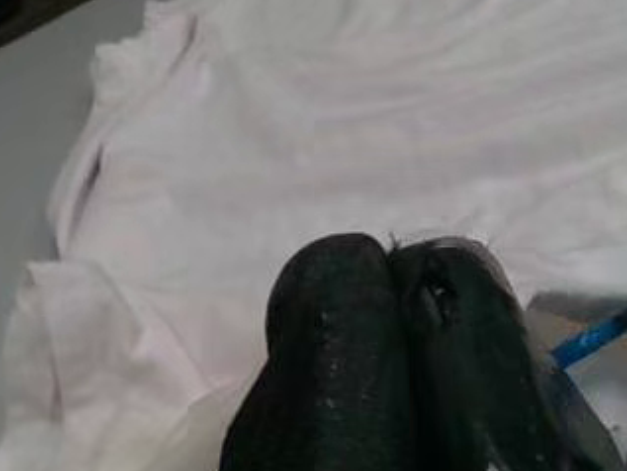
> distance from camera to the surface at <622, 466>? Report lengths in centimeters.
About 6.6 centimeters.
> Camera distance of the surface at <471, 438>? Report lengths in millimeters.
About 61 millimeters.
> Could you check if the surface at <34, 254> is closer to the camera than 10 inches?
No.
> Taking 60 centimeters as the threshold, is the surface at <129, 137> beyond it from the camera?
No.
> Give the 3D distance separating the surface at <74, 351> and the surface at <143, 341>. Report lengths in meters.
About 0.021 meters.
